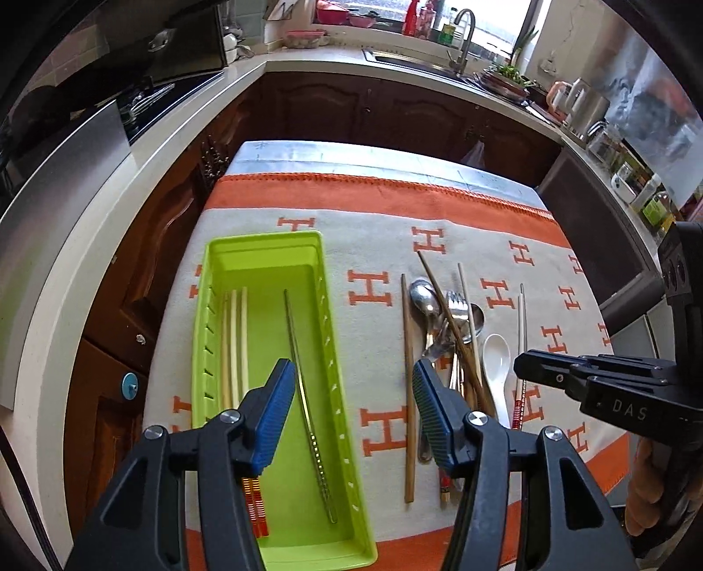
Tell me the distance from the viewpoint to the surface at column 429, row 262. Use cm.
32.2
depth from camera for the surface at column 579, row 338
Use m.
0.299
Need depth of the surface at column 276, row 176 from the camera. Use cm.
36.5
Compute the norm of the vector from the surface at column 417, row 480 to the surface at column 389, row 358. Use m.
0.121
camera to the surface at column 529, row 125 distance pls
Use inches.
25.7
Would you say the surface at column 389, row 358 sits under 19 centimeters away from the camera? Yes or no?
No
